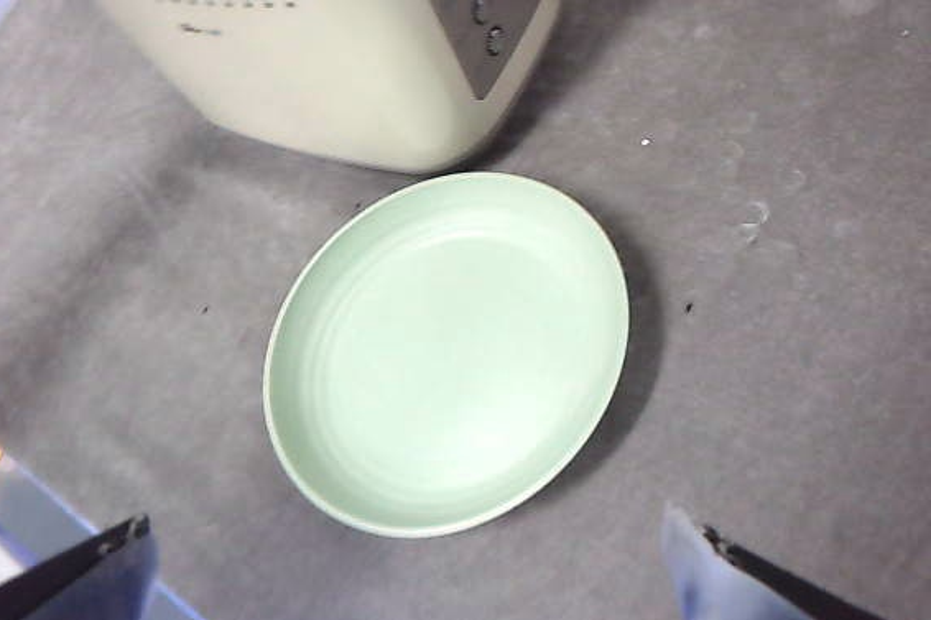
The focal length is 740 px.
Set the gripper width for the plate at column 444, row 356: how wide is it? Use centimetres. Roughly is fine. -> ~20 cm
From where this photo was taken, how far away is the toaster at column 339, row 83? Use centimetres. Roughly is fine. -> ~37 cm
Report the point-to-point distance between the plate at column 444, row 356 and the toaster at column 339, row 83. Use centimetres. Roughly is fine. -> ~15 cm
